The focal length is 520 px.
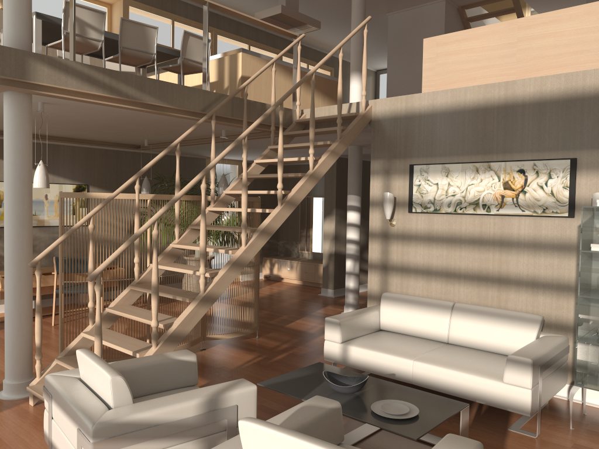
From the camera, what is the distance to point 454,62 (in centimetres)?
513

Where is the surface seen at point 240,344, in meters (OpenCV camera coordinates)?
(-0.65, 1.33, 5.76)

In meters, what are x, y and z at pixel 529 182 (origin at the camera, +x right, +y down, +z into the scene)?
(1.99, -0.37, 4.48)

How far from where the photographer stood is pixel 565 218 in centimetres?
431

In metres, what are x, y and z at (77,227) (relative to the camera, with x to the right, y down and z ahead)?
(-1.78, 0.02, 4.16)

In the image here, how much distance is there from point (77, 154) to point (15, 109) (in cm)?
393

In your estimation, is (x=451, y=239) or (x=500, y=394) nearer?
(x=500, y=394)

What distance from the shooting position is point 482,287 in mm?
4779

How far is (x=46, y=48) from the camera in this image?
5.31m

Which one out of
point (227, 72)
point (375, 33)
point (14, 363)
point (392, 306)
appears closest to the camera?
point (14, 363)

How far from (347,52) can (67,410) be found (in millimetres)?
10933

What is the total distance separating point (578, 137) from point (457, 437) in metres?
3.02

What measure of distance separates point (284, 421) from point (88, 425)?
885 mm

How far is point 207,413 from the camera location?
105 inches

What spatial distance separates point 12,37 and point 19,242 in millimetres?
1590

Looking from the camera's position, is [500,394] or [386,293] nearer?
[500,394]

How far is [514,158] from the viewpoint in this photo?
457cm

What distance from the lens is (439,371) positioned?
3.88 meters

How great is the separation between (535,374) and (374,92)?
11080 mm

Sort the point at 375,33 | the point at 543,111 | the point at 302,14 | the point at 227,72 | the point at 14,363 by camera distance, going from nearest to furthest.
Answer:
1. the point at 14,363
2. the point at 543,111
3. the point at 227,72
4. the point at 302,14
5. the point at 375,33

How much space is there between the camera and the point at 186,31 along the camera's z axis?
5.83 metres

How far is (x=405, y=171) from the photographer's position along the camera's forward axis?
17.4 ft
